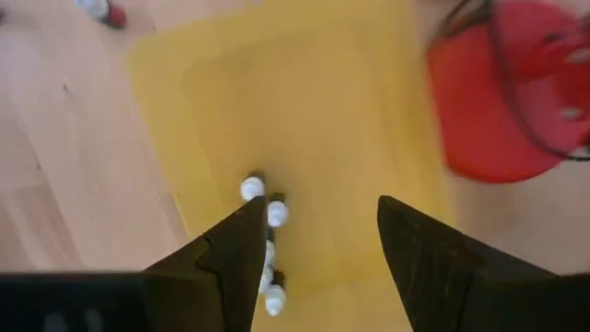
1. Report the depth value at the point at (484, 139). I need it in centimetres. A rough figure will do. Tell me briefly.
Along the camera's viewing axis, the point at (484, 139) is 24 centimetres out.
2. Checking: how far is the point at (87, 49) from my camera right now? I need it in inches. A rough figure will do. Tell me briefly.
The estimated depth of the point at (87, 49) from the camera is 10 inches.
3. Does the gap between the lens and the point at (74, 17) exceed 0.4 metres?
no
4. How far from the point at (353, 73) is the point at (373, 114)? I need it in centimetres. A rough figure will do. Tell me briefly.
The Euclidean distance from the point at (373, 114) to the point at (353, 73) measures 4 centimetres.
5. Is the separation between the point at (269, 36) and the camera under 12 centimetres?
no
